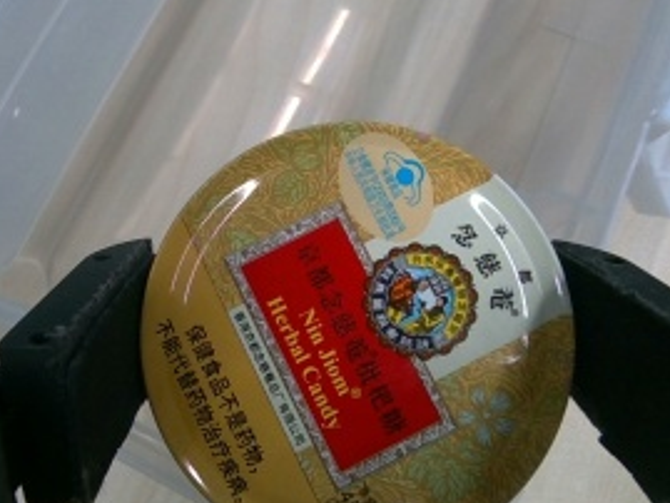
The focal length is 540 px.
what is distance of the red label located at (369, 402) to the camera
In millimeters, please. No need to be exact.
Close to 80 millimetres.
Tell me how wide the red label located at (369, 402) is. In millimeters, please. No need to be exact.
Best guess: 13 millimetres.
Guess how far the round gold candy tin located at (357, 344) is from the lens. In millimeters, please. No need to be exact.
Depth: 81 millimetres.
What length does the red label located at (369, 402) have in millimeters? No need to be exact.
Around 34 millimetres long.
